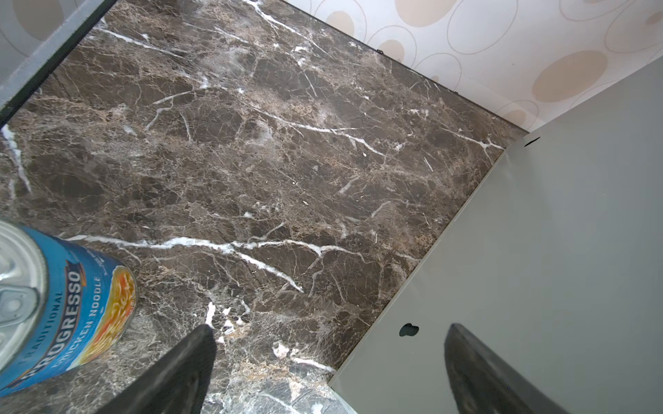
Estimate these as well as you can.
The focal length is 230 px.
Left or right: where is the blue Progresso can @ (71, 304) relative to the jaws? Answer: Left.
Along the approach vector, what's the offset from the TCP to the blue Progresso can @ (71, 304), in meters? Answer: 0.031 m.
